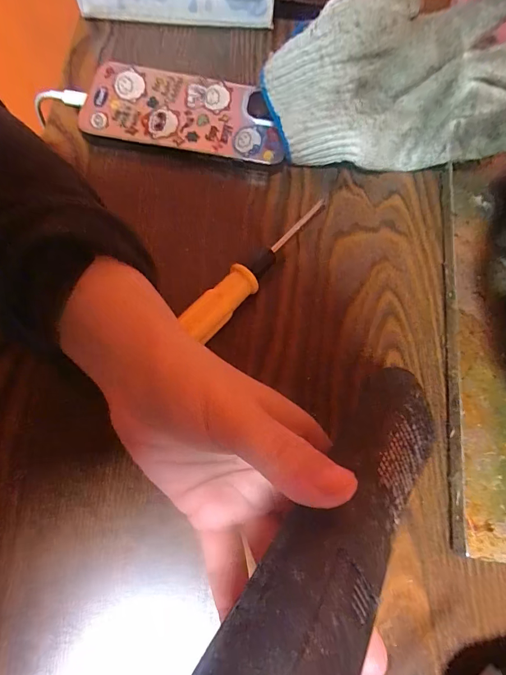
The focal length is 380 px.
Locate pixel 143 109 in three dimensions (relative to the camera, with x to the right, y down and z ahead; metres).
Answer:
(-0.075, -0.156, 0.287)

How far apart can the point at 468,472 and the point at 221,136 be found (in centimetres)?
26.4

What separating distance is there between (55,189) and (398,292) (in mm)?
220

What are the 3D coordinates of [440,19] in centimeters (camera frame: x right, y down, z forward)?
(11.4, -18.9, 24.6)

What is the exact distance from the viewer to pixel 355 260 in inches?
9.86

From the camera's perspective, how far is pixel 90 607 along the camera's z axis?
0.170 metres

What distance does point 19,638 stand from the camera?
0.163 m

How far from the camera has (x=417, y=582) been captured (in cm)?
17.5

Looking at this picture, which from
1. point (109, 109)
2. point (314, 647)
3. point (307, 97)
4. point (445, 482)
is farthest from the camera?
point (109, 109)

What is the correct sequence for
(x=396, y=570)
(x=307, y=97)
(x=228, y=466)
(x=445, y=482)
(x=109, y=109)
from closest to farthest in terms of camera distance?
(x=228, y=466) → (x=396, y=570) → (x=445, y=482) → (x=307, y=97) → (x=109, y=109)

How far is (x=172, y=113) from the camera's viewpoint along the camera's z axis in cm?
28.1

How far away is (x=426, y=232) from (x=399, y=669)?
0.258 metres

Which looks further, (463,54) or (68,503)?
(463,54)

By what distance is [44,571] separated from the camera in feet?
0.575

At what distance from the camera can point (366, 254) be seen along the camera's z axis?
0.253 meters

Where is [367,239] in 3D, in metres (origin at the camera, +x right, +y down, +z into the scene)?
(0.078, -0.064, 0.259)

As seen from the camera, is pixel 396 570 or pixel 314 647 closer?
pixel 314 647

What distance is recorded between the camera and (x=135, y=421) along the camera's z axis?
6.08 inches

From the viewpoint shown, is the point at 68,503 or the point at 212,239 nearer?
the point at 68,503

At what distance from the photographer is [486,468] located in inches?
7.69

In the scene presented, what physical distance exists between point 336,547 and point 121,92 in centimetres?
31.9

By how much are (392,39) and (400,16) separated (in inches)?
0.49

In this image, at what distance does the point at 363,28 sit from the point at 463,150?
3.79 inches
